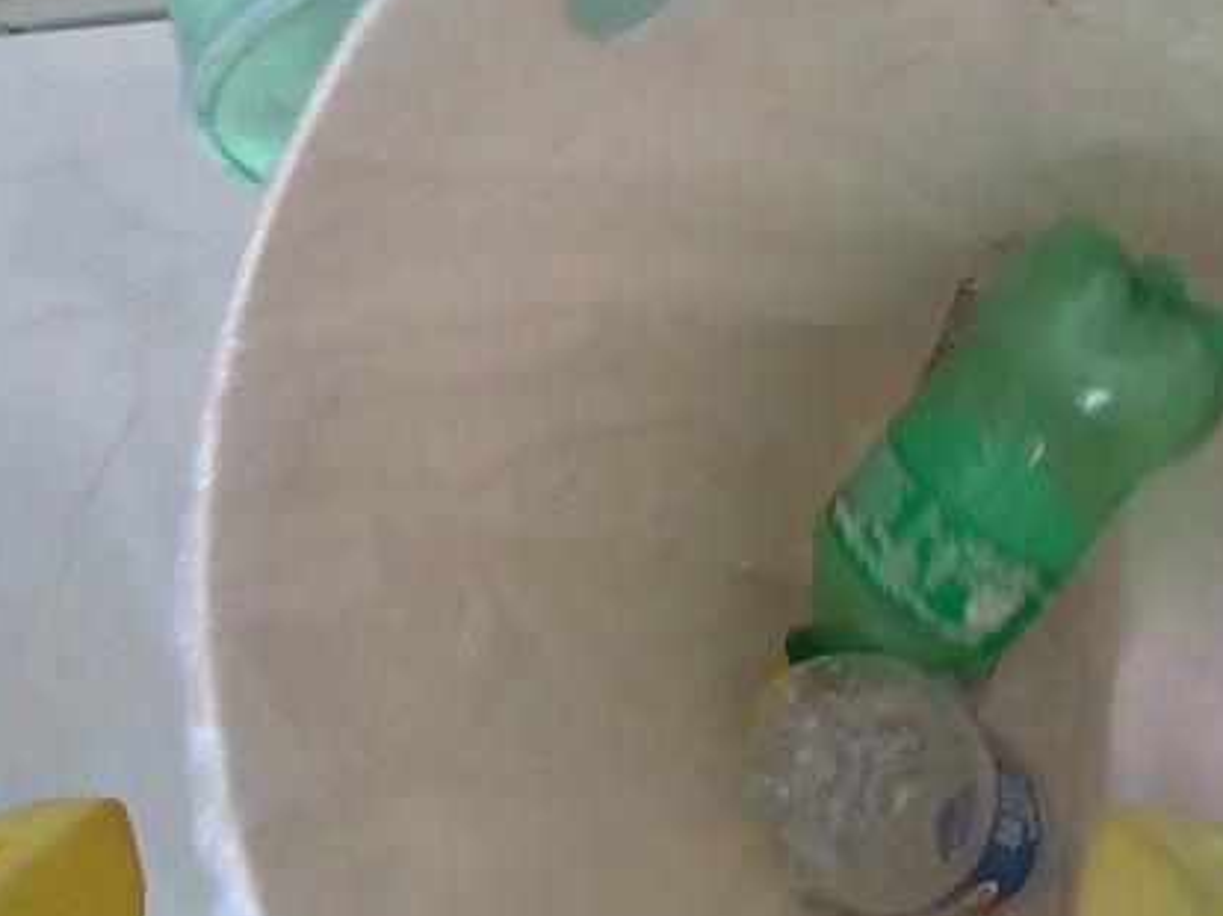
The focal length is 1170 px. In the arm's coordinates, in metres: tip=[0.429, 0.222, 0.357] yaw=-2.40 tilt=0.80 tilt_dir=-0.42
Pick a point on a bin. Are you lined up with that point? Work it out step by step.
Bin: pixel (509, 624)
Going straight down, the gripper lands at: (972, 770)
Offset right in the image: about -0.068 m
Offset up in the image: about 0.031 m
Image right, in the arm's axes = (cos(yaw), sin(yaw)) = (cos(-2.40), sin(-2.40)) = (-0.737, -0.675)
Image up, in the arm's axes = (-sin(yaw), cos(yaw)) = (0.675, -0.737)
Move = offset right * image right + offset up * image up = -0.068 * (-0.737, -0.675) + 0.031 * (0.675, -0.737) = (0.071, 0.023) m
New position = tip + move = (0.429, 0.222) + (0.071, 0.023) = (0.500, 0.245) m
Length of the move = sqrt(0.071^2 + 0.023^2) = 0.075 m
Lined up (within 0.02 m)? 0.075 >= 0.02, so no
